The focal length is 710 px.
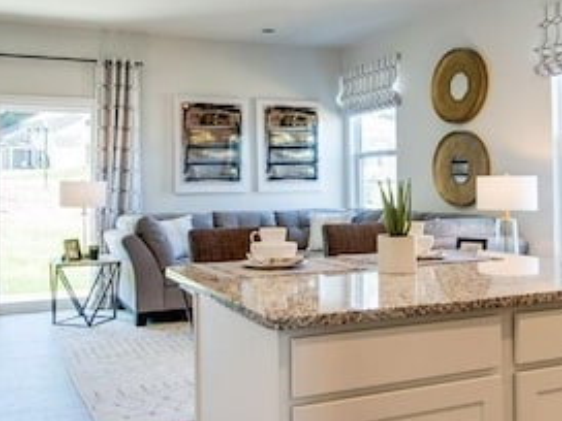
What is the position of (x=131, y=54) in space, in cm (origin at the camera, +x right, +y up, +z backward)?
(-144, 153, -707)

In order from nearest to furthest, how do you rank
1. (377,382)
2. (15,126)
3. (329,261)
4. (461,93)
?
(377,382) → (329,261) → (461,93) → (15,126)

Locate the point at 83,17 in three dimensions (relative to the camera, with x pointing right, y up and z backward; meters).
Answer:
(-1.73, 1.72, -6.46)

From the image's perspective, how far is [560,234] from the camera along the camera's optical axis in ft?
15.9

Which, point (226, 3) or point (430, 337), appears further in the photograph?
point (226, 3)

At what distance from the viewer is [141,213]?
7018mm

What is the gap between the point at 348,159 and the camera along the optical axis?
307 inches

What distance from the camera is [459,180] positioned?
19.0ft

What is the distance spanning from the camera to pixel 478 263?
2507 mm

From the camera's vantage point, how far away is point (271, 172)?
24.9 ft

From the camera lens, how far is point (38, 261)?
274 inches

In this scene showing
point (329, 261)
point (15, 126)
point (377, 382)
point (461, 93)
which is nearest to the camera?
point (377, 382)

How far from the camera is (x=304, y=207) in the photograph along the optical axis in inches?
304

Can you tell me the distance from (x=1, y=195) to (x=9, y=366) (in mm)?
2392

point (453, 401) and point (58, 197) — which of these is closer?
point (453, 401)

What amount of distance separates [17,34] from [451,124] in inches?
159

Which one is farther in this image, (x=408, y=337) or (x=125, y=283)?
(x=125, y=283)

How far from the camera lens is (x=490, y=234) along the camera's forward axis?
16.7ft

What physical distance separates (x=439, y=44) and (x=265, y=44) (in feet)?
6.98

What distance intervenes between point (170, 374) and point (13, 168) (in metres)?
3.27

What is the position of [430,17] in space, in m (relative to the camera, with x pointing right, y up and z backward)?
(1.32, 1.70, -6.15)

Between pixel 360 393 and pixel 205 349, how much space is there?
60cm

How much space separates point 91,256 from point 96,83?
1.72 metres
